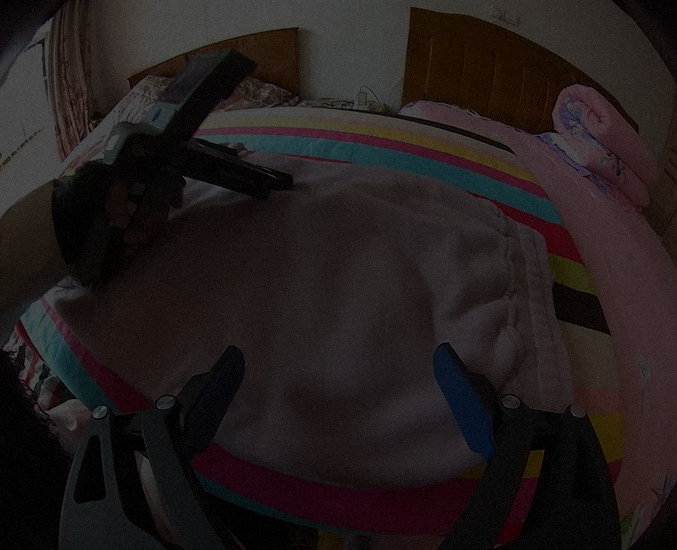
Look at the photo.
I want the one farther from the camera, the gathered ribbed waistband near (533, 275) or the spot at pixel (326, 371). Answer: The gathered ribbed waistband near (533, 275).
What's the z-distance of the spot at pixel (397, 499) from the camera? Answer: About 9.3 centimetres.
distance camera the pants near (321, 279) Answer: About 15.2 centimetres.
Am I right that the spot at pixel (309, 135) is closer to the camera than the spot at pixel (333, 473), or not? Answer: No.
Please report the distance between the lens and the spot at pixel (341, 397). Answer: About 11.1 centimetres.
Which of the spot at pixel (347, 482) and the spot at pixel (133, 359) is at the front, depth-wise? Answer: The spot at pixel (347, 482).
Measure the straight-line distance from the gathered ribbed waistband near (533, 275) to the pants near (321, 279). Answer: About 14.9 centimetres.
